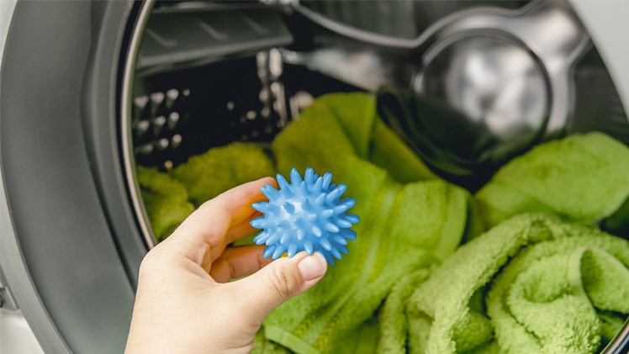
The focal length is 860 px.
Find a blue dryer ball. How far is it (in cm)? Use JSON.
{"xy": [305, 217], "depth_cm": 50.3}
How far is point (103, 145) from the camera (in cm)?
59.4
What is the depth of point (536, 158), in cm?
67.5
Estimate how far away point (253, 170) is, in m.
0.72
